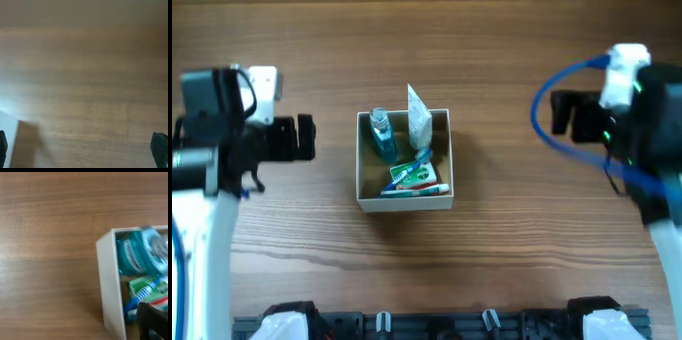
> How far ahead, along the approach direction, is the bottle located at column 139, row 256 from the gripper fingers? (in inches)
5.4 inches
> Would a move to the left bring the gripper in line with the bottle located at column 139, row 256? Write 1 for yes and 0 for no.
0
